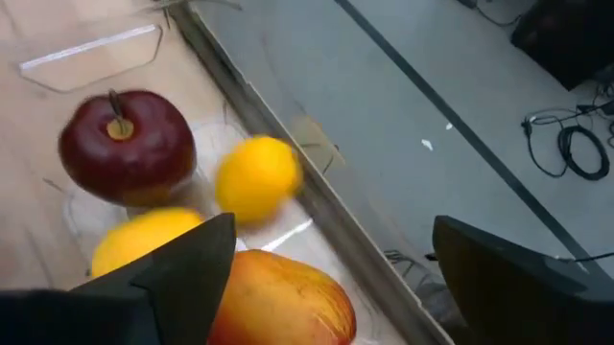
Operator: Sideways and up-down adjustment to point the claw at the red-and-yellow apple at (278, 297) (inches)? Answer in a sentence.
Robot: Aligning the claw with the red-and-yellow apple at (278, 297) in the tool frame takes 1.0 inches left and 2.2 inches down.
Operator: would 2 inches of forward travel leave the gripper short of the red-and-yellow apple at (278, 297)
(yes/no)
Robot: No.
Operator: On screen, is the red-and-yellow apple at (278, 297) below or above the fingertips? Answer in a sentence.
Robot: In the image, the red-and-yellow apple at (278, 297) is below the fingertips.
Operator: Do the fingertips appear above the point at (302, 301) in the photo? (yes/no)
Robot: Yes.
